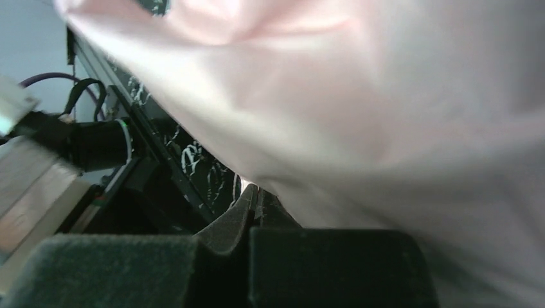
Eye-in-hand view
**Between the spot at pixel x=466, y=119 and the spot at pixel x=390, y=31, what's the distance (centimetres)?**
About 4.4 centimeters, straight-line.

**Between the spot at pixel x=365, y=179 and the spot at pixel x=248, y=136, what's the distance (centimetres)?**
About 5.7 centimeters, straight-line.

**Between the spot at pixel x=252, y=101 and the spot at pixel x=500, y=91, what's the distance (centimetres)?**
About 9.7 centimeters, straight-line.

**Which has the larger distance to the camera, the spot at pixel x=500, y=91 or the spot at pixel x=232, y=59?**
I think the spot at pixel x=232, y=59.

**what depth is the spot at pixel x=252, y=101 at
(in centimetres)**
Around 13.4 centimeters.

